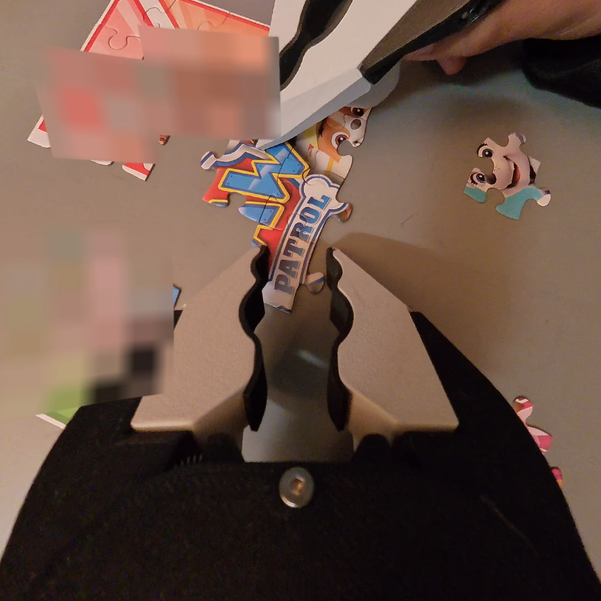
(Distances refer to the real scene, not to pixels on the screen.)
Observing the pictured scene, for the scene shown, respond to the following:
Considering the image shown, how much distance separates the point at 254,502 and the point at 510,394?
0.486 ft

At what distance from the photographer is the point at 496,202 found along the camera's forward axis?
160mm

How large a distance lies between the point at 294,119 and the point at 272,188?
1.40 inches

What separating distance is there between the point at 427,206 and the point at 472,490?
0.458 ft

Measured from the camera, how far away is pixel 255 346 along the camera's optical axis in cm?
8.3

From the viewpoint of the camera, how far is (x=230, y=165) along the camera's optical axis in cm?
15.7

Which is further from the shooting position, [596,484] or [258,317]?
[596,484]

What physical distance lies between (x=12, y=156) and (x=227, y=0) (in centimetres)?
15.1

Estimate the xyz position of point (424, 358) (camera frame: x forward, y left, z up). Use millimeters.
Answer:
(80, -33, -15)

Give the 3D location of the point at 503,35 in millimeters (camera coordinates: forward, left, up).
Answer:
(113, -82, 107)

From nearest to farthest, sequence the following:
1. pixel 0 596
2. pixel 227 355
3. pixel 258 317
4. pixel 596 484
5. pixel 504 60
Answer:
pixel 0 596, pixel 227 355, pixel 258 317, pixel 596 484, pixel 504 60

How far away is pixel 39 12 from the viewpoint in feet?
0.537

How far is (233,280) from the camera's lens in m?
0.109

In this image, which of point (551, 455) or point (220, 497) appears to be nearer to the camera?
point (220, 497)

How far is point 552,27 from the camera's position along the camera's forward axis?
0.383 ft

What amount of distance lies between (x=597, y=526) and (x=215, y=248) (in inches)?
8.74

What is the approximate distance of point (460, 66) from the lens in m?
0.148

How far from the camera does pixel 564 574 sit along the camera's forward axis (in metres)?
0.046

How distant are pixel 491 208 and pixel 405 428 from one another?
148mm

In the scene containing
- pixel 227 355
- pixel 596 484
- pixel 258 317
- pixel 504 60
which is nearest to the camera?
pixel 227 355

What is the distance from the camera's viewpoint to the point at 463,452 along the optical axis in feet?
0.199

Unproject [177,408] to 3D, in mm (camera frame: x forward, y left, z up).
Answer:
(68, 28, -24)

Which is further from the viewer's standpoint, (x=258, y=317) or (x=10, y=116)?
(x=10, y=116)
